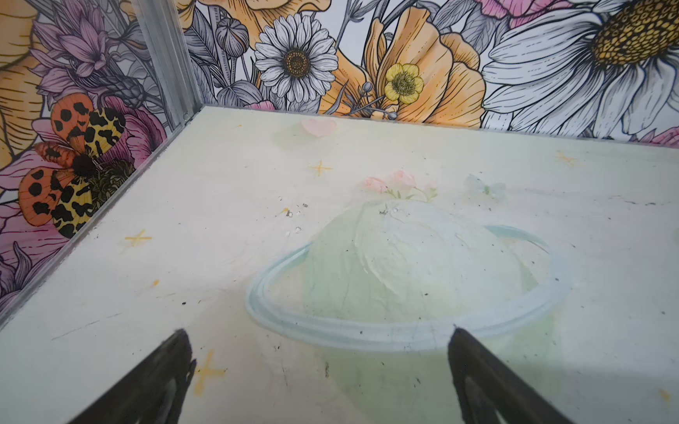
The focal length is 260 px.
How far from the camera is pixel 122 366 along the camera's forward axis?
0.541 ft

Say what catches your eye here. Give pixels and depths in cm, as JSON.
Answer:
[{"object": "pale tabletop", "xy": [240, 214], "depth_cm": 25.6}]

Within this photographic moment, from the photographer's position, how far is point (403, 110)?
1.404ft

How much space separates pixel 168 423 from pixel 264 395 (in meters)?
0.094

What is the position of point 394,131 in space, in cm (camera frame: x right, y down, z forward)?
(7.8, -11.1, 38.2)

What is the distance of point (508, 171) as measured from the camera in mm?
335

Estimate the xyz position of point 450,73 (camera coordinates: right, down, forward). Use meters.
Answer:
(0.159, -0.190, 0.385)

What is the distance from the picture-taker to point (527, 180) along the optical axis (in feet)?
1.073

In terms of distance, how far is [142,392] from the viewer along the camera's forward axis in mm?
67

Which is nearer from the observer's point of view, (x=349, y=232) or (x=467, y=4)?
(x=349, y=232)

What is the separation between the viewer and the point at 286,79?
0.406 meters

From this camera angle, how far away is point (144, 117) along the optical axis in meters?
0.350

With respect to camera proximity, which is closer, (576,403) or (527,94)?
(576,403)

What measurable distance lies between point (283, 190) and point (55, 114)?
235 mm

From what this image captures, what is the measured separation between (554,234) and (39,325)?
1.424ft

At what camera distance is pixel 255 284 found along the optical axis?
0.210 m

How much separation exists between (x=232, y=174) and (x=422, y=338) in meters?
0.242

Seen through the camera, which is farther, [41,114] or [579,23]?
[579,23]
